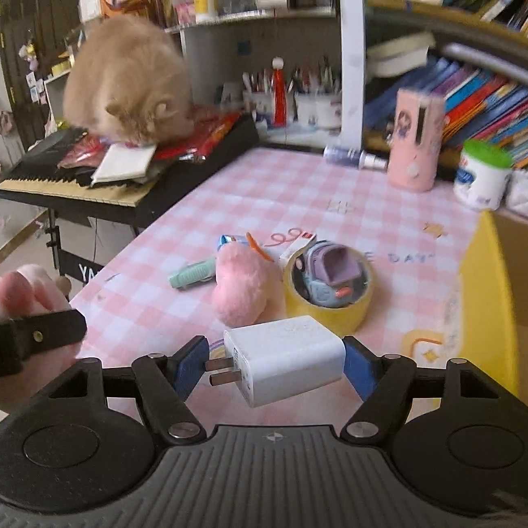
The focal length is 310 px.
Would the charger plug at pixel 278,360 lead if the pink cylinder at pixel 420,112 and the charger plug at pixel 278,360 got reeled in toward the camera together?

Yes.

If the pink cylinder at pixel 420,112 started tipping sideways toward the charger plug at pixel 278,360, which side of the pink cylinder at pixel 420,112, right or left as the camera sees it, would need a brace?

Left.

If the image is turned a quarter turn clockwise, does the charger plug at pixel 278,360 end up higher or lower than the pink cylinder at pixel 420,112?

Higher.

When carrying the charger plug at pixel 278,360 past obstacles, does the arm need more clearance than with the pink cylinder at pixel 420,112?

No.

